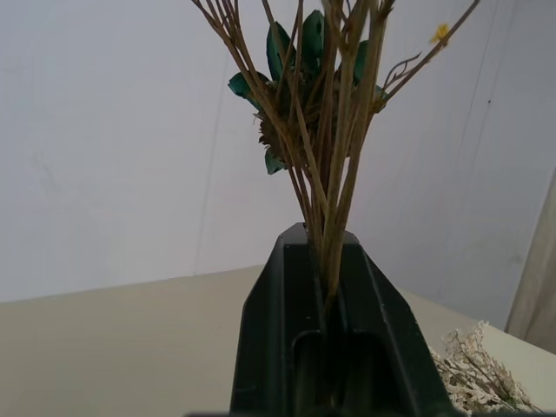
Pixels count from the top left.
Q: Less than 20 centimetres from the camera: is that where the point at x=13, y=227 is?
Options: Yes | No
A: No
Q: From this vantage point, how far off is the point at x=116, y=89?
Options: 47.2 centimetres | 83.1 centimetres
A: 47.2 centimetres
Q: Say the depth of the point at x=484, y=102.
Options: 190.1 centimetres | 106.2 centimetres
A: 106.2 centimetres
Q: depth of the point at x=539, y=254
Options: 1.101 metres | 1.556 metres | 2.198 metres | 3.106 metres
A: 1.101 metres
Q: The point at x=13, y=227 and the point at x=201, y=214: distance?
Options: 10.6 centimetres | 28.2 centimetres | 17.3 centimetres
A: 28.2 centimetres
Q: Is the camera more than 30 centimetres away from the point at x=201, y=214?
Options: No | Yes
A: Yes
